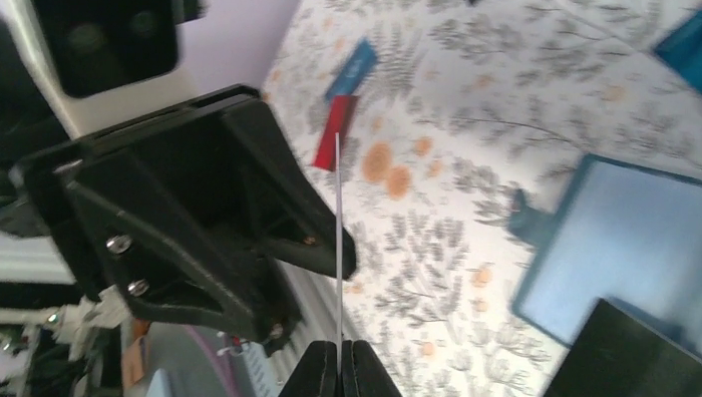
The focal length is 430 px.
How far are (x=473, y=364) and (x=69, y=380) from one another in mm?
3485

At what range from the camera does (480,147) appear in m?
0.319

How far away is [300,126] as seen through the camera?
1.806ft

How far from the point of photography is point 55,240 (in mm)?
158

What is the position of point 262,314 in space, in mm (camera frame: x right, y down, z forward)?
(-25, 32, 118)

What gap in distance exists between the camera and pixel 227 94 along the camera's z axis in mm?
188

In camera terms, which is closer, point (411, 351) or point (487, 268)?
point (487, 268)

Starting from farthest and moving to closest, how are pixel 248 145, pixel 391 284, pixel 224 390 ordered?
pixel 224 390 → pixel 391 284 → pixel 248 145

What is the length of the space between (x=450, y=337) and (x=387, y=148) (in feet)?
0.593

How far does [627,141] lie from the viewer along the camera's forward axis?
9.48 inches

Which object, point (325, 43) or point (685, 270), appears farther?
point (325, 43)

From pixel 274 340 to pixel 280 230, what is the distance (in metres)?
0.322

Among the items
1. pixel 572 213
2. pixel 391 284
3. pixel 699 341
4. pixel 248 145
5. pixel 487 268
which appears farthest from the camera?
pixel 391 284

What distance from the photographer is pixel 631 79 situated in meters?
0.247

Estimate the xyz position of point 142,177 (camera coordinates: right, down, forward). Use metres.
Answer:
(-0.067, -0.007, 0.136)

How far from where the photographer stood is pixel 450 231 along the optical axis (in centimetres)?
32.2

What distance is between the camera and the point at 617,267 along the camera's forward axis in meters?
0.217

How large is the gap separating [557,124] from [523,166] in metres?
0.032

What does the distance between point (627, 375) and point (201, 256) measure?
0.662ft

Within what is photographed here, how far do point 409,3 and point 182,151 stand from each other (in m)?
0.342

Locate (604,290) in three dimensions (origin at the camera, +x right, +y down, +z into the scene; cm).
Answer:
(12.8, 4.6, 21.9)

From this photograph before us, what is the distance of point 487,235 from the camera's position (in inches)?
11.63
